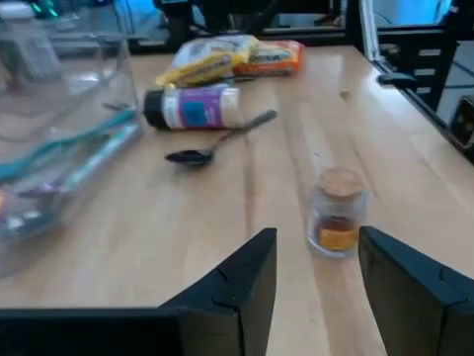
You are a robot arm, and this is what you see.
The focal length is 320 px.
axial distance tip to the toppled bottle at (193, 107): 27.3 cm.
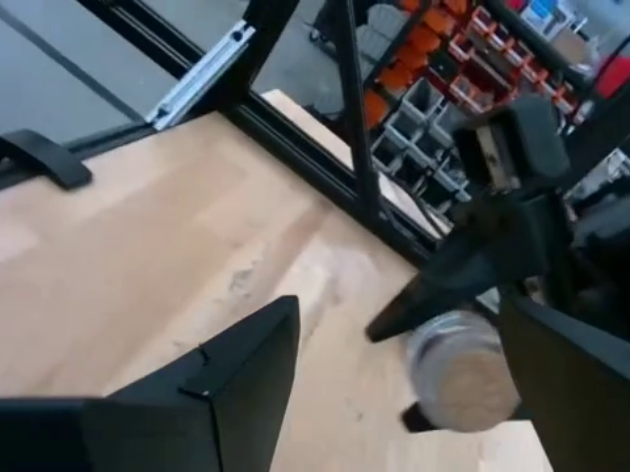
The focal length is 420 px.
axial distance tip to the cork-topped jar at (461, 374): 2.7 cm.
